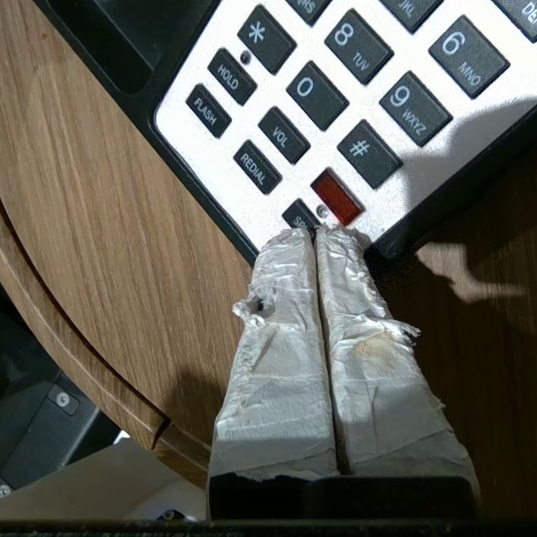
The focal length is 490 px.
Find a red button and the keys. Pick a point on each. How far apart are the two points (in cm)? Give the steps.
Red button: pixel (337, 198), depth ~ 12.8 cm
Keys: pixel (359, 47), depth ~ 11.3 cm
Gap in the image plane ~ 3.3 cm
Depth gap = 12.8 - 11.3 = 1.5 cm
Straight-line distance = sqrt(gap in the image plane**2 + depth gap**2) = sqrt(3.3**2 + 1.5**2) = 3.6 cm
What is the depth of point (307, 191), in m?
0.133
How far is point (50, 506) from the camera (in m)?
0.233
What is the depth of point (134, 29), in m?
0.158
